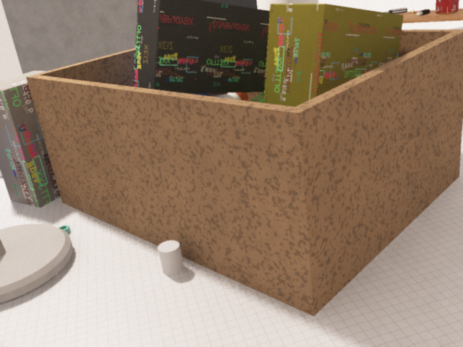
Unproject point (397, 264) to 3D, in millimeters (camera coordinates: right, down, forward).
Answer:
(149, 82, 451)

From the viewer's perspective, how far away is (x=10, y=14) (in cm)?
253.3

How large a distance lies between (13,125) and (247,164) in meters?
0.36

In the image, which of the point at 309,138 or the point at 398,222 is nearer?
the point at 309,138

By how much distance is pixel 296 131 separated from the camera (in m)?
0.34

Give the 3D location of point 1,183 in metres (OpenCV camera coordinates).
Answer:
(-0.349, 0.016, 0.759)

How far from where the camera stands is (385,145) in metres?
0.44

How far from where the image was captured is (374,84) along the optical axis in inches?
15.81

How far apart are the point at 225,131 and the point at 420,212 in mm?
254

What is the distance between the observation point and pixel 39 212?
0.65 m

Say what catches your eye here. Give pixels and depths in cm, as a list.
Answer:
- box (324,48): 43.4 cm

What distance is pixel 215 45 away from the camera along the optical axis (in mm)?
536

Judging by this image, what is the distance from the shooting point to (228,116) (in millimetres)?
382

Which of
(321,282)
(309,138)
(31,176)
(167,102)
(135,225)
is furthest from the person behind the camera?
(31,176)

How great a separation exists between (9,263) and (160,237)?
0.15 meters

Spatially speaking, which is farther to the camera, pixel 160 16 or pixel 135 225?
pixel 135 225

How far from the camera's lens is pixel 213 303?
0.43 meters

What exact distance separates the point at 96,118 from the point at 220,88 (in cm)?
13.8
